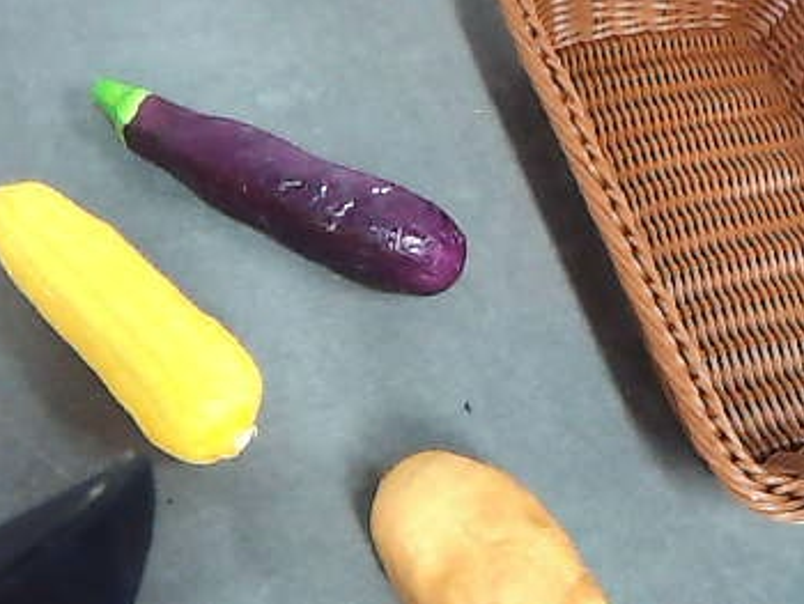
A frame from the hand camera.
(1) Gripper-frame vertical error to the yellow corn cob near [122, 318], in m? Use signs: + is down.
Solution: 0.071
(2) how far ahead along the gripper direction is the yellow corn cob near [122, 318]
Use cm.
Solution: 22.1
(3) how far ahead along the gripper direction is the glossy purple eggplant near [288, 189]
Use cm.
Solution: 28.3
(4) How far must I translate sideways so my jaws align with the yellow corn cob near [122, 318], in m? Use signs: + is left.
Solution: 0.135
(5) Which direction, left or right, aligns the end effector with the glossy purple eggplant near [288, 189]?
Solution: left
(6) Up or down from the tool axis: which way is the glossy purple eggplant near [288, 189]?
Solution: down
